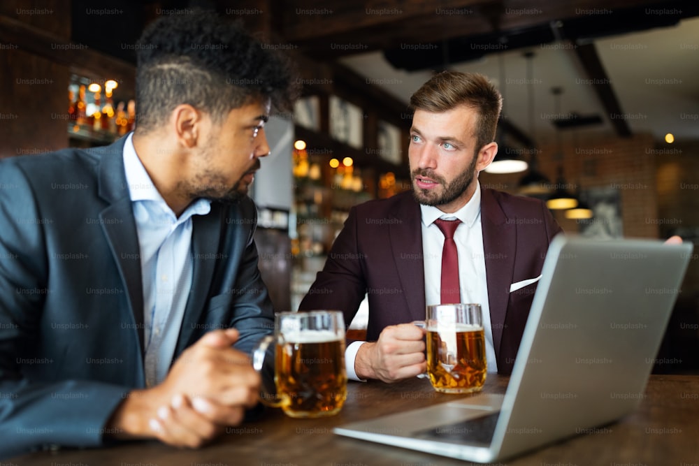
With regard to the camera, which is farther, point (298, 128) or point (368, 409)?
point (298, 128)

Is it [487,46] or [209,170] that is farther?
[487,46]

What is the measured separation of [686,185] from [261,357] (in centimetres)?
1027

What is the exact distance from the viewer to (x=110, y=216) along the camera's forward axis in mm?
1145

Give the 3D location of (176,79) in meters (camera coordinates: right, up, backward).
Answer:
(-0.36, 0.32, -1.29)

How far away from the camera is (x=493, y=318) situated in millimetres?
1826

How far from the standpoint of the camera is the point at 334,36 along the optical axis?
453cm

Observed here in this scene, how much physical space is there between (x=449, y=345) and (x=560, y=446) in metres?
0.36

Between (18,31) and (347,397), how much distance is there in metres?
2.84

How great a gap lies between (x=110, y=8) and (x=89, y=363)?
3.41 m

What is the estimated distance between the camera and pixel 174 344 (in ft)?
4.36

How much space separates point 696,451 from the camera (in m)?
0.82

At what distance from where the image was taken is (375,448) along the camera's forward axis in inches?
33.0

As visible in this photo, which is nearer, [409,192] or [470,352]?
[470,352]

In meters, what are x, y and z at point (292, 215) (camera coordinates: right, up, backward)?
(-0.51, 0.16, -5.61)

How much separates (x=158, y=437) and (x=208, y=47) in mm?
801

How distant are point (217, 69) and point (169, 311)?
515mm

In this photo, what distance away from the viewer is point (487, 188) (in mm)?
2164

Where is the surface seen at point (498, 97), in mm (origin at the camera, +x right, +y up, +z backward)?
(511, 467, -2150)

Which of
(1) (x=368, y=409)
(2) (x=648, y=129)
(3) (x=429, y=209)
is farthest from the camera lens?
(2) (x=648, y=129)

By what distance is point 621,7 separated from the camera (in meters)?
4.11

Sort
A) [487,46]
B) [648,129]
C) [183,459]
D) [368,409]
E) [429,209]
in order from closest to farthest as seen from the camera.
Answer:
1. [183,459]
2. [368,409]
3. [429,209]
4. [487,46]
5. [648,129]

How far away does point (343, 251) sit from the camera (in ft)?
6.63
